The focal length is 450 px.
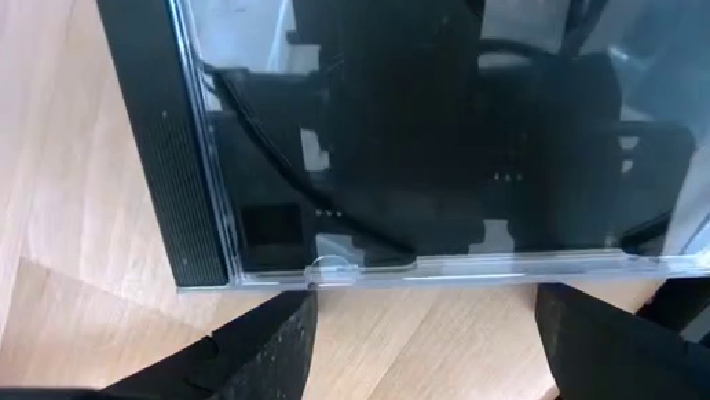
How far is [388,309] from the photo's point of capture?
0.346 ft

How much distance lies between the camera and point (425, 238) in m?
0.097

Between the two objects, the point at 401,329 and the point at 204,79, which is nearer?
the point at 204,79

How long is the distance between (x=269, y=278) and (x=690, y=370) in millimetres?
78

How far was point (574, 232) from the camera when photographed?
0.096 metres

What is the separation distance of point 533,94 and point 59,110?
92 millimetres

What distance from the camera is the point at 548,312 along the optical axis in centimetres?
9.5

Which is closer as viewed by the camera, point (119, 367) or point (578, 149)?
point (578, 149)

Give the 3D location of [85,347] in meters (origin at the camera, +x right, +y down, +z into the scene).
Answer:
(-0.067, 0.037, 0.111)

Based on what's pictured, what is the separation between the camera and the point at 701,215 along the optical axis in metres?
0.093

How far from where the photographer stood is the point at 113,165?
0.094 meters

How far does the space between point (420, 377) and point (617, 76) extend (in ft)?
0.268

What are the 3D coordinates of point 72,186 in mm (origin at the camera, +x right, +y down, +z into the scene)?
(-59, -3, 95)

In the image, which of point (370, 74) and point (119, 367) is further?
point (119, 367)

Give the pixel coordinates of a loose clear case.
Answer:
(438, 121)

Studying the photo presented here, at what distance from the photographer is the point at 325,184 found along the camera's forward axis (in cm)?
9.3

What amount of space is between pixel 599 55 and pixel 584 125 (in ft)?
0.044

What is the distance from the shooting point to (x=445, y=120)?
0.089 m
